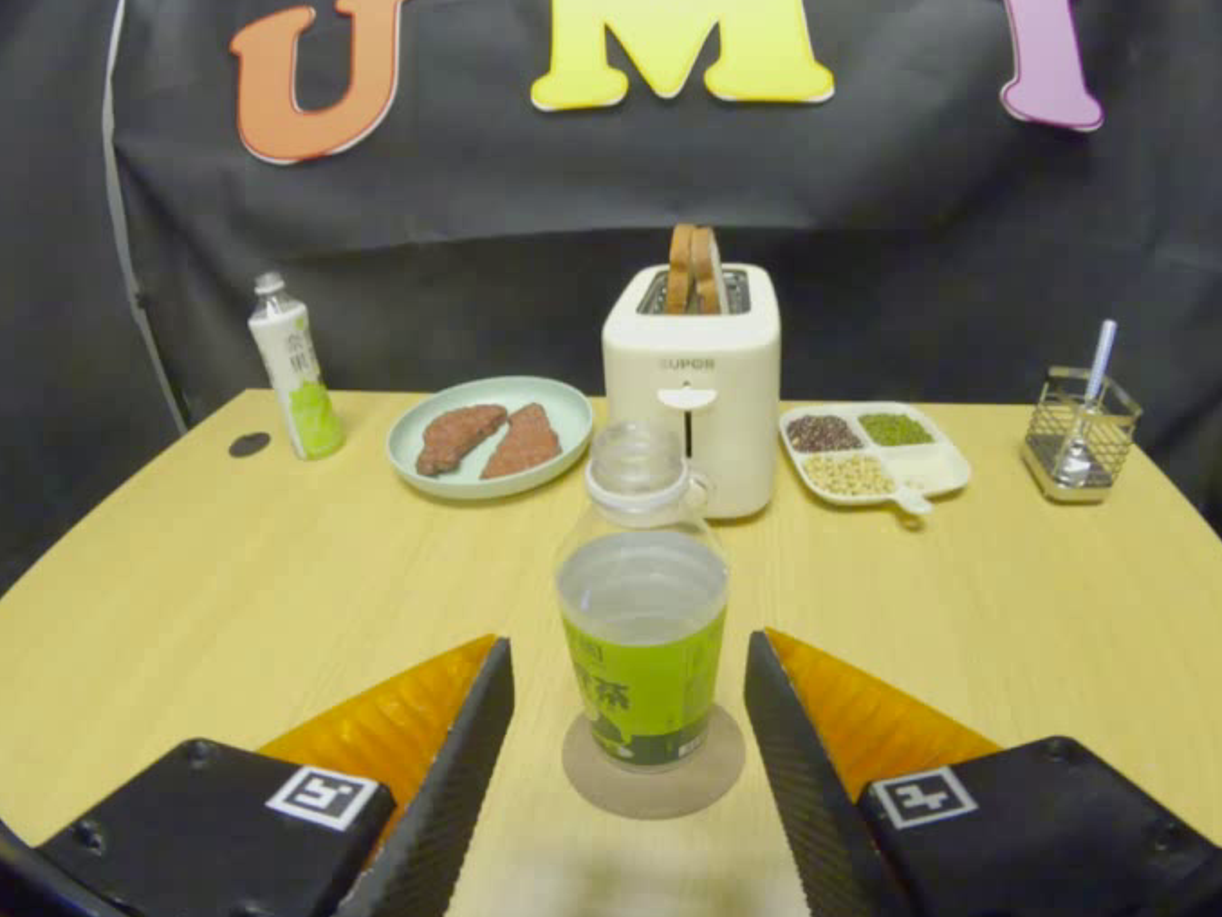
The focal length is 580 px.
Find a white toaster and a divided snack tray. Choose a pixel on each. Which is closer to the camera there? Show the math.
White toaster: pixel (688, 363), depth ≈ 34.4 cm
Divided snack tray: pixel (914, 472), depth ≈ 42.9 cm
Compare the depths: 34.4 < 42.9
Closer: white toaster
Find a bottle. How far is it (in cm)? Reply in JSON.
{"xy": [641, 567], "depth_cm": 17.8}
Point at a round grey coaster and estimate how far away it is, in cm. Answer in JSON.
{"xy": [632, 793], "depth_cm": 21.9}
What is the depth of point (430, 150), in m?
0.590
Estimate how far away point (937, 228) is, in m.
0.567
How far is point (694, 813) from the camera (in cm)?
20.7
